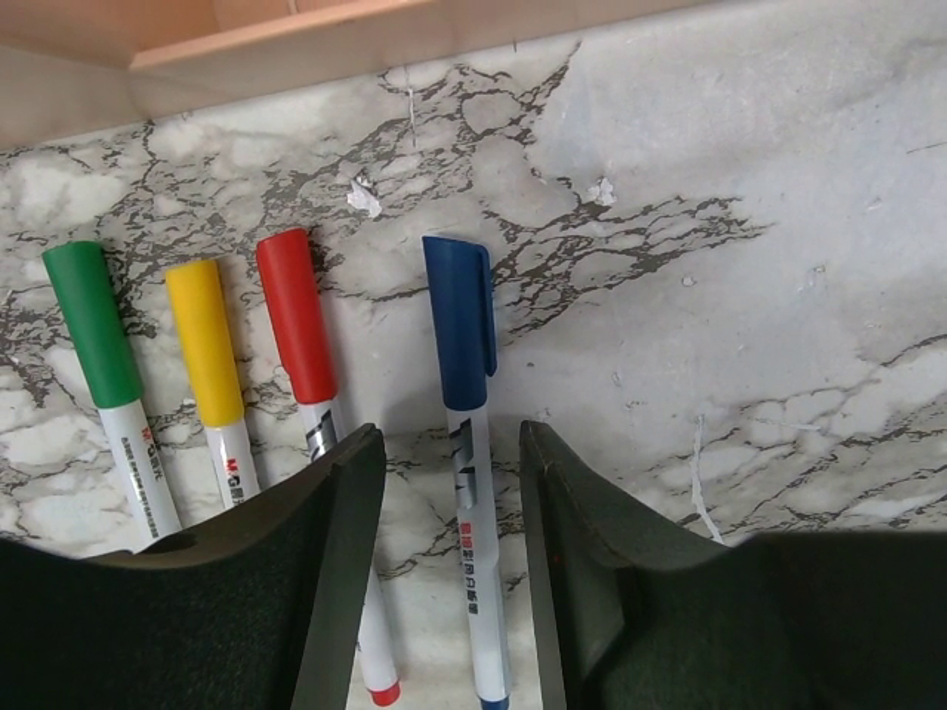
distance, fingertips to the blue-capped pen ... 4 centimetres.
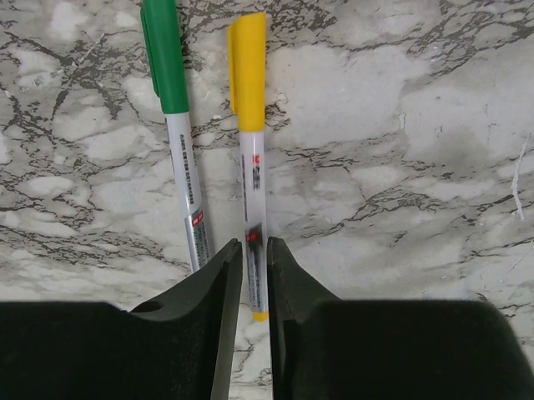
distance, fingertips to the yellow cap at (247, 31) ... 9 centimetres.
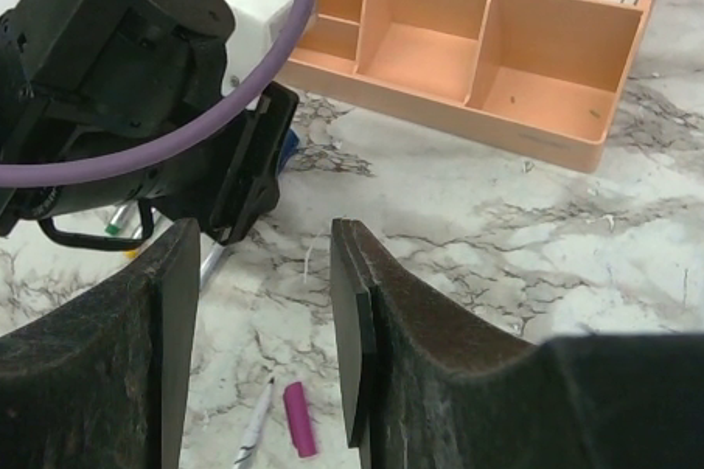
distance, fingertips to the peach organiser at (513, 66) ... 33 centimetres.
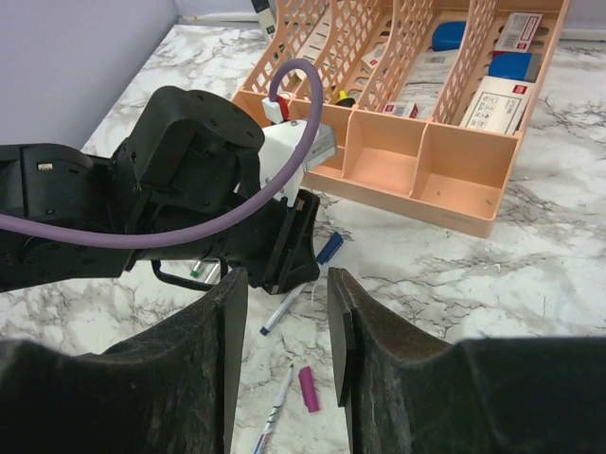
distance, fingertips to the purple cap at (306, 378) ... 26 centimetres.
